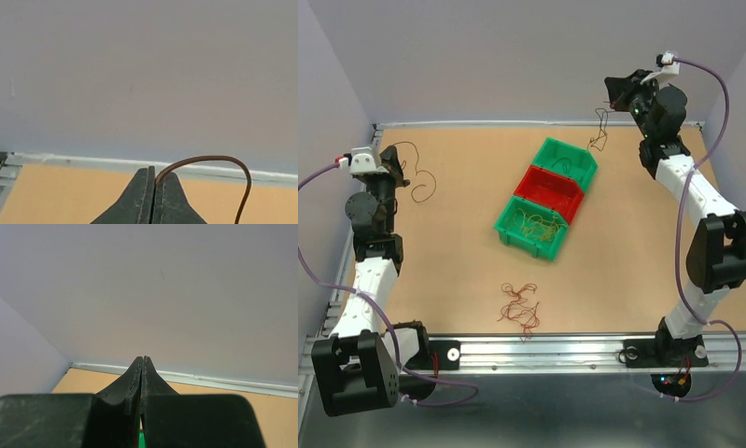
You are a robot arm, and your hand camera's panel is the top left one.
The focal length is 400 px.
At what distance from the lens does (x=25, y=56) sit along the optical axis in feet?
1.882

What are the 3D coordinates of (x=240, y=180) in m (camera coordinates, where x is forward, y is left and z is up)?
(0.628, -0.145, -0.109)

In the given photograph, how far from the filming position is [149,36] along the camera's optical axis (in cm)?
54.6

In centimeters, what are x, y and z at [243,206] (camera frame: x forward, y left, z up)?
(57.8, -13.9, -13.9)

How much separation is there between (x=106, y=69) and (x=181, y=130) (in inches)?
5.82

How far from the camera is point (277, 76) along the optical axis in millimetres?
561

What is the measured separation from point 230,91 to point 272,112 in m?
0.075

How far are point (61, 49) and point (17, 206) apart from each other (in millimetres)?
220

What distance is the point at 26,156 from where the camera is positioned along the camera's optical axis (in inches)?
25.84

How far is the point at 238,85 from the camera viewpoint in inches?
22.61

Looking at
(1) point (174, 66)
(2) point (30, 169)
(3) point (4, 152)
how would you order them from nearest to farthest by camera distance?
(1) point (174, 66), (2) point (30, 169), (3) point (4, 152)

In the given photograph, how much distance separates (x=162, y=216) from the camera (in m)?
0.097

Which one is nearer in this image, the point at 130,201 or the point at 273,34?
the point at 130,201

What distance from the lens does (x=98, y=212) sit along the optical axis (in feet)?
1.803

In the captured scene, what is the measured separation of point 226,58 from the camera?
554 millimetres

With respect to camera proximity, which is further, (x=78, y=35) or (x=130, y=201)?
(x=78, y=35)

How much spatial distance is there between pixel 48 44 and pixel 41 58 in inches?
0.93

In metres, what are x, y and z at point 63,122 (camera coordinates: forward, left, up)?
(0.629, 0.130, -0.016)

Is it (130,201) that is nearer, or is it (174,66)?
(130,201)

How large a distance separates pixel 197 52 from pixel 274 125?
6.64 inches

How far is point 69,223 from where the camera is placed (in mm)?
530

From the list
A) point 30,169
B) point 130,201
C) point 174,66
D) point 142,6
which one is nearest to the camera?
point 130,201

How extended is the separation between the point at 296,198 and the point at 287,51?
0.224 meters
